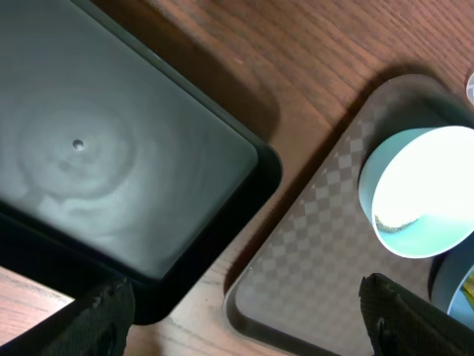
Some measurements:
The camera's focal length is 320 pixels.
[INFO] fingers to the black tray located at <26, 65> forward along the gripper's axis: 0.164 m.
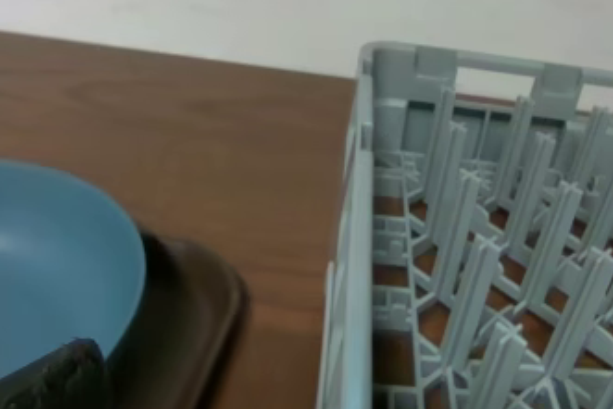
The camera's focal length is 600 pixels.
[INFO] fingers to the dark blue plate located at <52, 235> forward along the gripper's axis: 0.203 m.
